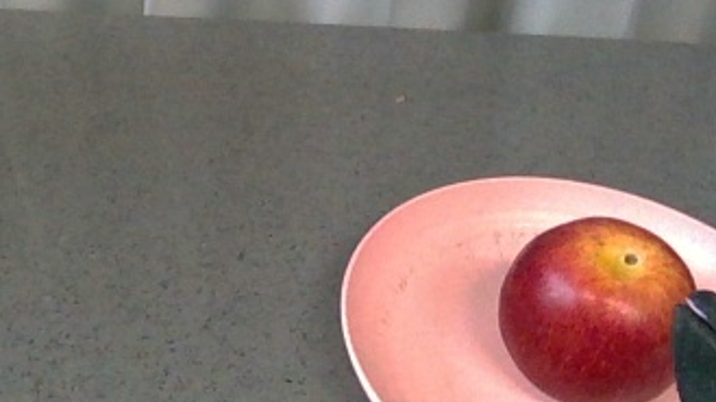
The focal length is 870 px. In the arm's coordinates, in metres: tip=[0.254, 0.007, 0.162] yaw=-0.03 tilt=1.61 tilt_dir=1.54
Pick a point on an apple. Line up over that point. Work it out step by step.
Apple: at (593, 307)
Spot straight below the gripper: below the picture
Gap right in the picture ~ 0.140 m
Gap up in the picture ~ 0.196 m
Picture right, in the arm's axes = (cos(yaw), sin(yaw)) = (cos(-0.03), sin(-0.03)) = (1.000, -0.030)
Picture up, in the arm's axes = (-sin(yaw), cos(yaw)) = (0.030, 1.000)
Move = gap right * picture right + gap up * picture up = 0.140 * (1.000, -0.030) + 0.196 * (0.030, 1.000) = (0.146, 0.192) m
Target = tip + move = (0.254, 0.007) + (0.146, 0.192) = (0.400, 0.199) m
Distance to move = sqrt(0.146**2 + 0.192**2) = 0.241 m
Already lined up (within 0.02 m)? 0.241 >= 0.02, so no
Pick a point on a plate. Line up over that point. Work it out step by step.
Plate: at (455, 381)
Spot straight below the gripper: below the picture
Gap right in the picture ~ 0.099 m
Gap up in the picture ~ 0.217 m
Picture right, in the arm's axes = (cos(yaw), sin(yaw)) = (cos(-0.03), sin(-0.03)) = (1.000, -0.030)
Picture up, in the arm's axes = (-sin(yaw), cos(yaw)) = (0.030, 1.000)
Move = gap right * picture right + gap up * picture up = 0.099 * (1.000, -0.030) + 0.217 * (0.030, 1.000) = (0.106, 0.214) m
Target = tip + move = (0.254, 0.007) + (0.106, 0.214) = (0.360, 0.221) m
Distance to move = sqrt(0.106**2 + 0.214**2) = 0.239 m
Already lined up (within 0.02 m)? 0.239 >= 0.02, so no
